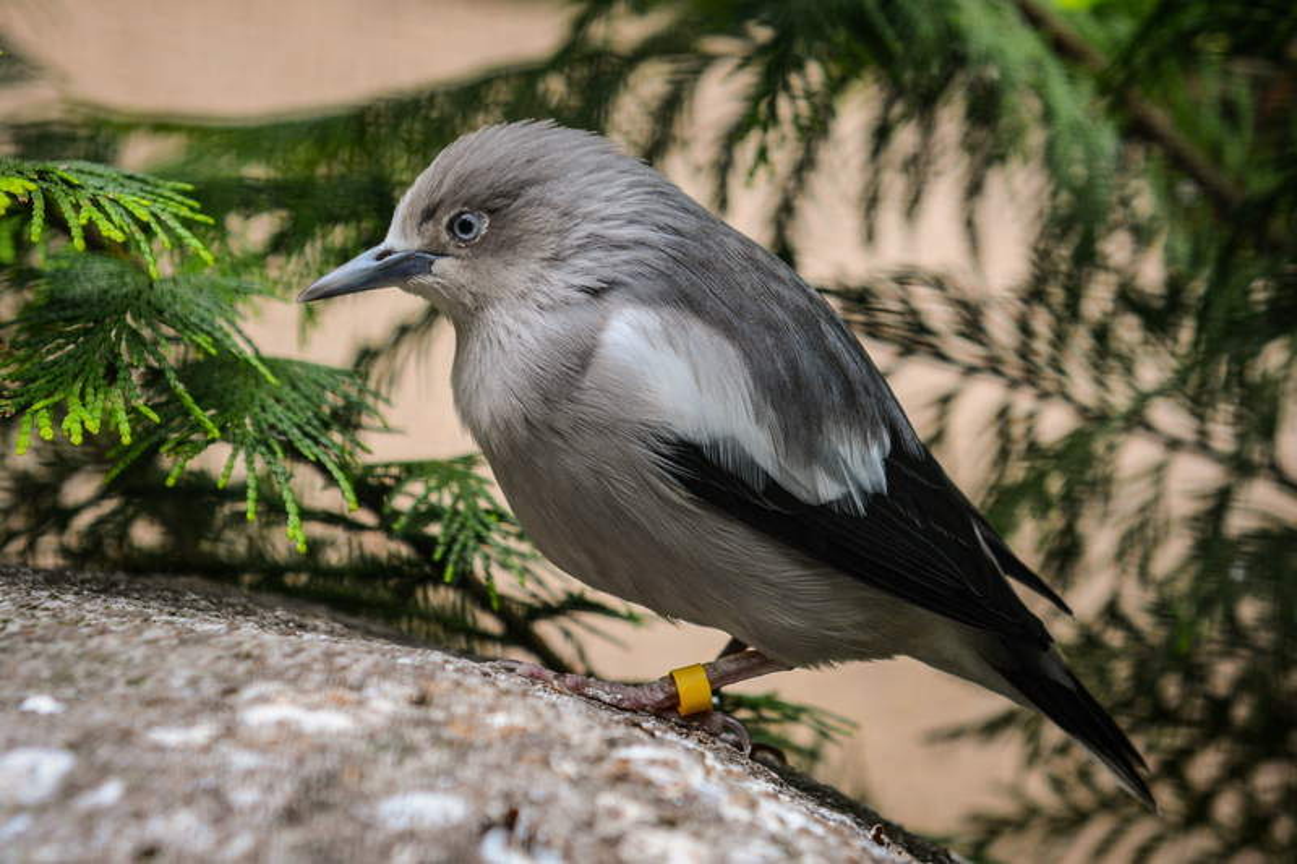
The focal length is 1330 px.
I want the one farther from the camera, the spot at pixel 1075,386 or the bird seen at 707,432.
spot at pixel 1075,386
The spot at pixel 1190,104 or the spot at pixel 451,177, farther from camera?
spot at pixel 1190,104
What distance is the spot at pixel 143,299 from the camera at in mm? Number only.
223
Can you measure the spot at pixel 143,299 to the bird seen at 707,432 in mm? Number only.
97
